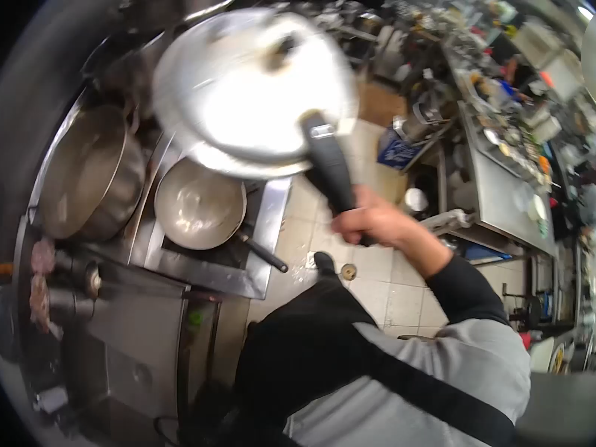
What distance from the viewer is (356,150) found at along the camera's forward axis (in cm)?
154.6

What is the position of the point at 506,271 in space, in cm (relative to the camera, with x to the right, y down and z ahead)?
(197.9, 46.0, 148.4)

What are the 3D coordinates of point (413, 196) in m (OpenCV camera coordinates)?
(0.764, -0.185, 1.388)

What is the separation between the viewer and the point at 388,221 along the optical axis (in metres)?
0.276

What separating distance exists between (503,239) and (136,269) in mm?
1734

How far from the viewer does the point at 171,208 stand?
676 mm

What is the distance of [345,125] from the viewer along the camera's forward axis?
29.6 centimetres

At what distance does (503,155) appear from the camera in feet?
2.340

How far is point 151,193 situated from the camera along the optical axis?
0.618 m

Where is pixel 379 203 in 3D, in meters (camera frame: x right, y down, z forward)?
(0.109, -0.028, 0.293)

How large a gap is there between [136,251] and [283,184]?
1.759 feet

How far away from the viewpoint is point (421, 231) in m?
0.290

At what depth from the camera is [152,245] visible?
2.184ft

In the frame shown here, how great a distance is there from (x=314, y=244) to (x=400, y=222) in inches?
47.91

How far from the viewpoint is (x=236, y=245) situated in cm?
68.0

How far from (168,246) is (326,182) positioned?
0.630m
